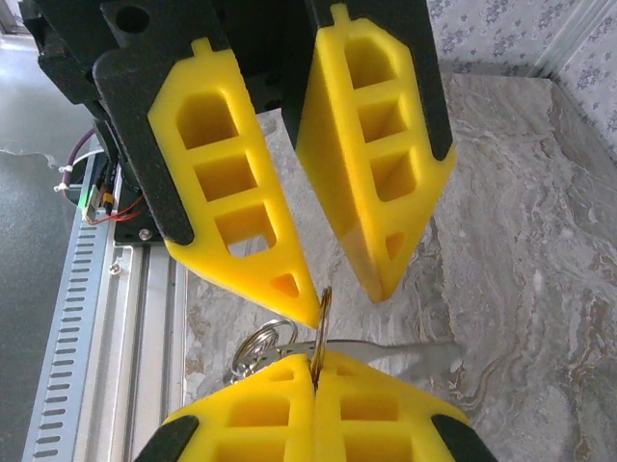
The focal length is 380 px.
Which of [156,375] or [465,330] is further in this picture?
[465,330]

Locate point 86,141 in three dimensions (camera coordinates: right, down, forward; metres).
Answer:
(-0.301, -0.121, 0.502)

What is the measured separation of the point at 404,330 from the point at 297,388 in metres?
0.384

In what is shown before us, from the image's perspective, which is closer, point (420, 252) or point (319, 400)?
point (319, 400)

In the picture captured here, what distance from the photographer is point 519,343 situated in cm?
44.5

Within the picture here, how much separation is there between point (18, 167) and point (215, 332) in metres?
0.329

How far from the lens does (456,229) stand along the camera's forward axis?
52.1cm

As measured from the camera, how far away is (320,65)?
0.082 meters

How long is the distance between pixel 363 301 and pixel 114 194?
337mm

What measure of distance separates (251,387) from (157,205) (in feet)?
0.133

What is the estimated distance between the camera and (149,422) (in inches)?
13.63

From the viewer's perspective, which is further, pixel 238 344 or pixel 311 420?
pixel 238 344

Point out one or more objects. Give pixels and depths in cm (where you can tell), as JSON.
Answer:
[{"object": "flat grey key", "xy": [395, 349], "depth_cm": 41.8}, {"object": "keyring", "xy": [323, 323]}]

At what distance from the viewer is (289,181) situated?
52.0 cm

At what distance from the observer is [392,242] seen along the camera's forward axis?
0.090 m

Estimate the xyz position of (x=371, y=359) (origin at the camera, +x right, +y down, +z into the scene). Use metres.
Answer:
(0.067, 0.139, 0.408)

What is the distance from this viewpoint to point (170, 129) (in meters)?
0.073

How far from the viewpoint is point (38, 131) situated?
1.633 ft
